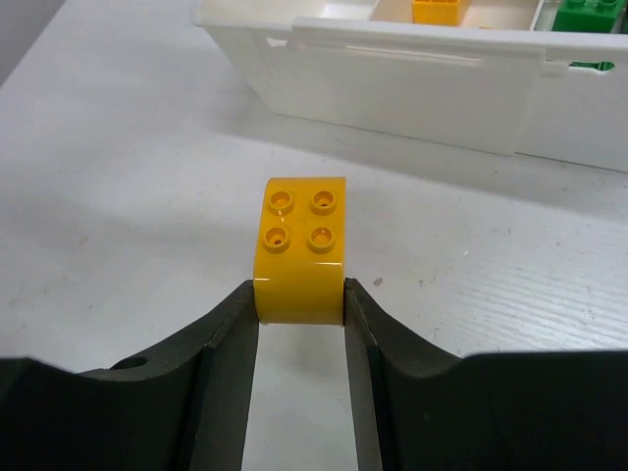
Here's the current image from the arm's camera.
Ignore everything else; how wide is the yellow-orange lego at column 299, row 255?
3.2 centimetres wide.
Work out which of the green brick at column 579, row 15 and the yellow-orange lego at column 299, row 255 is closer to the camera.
The yellow-orange lego, by the look of it.
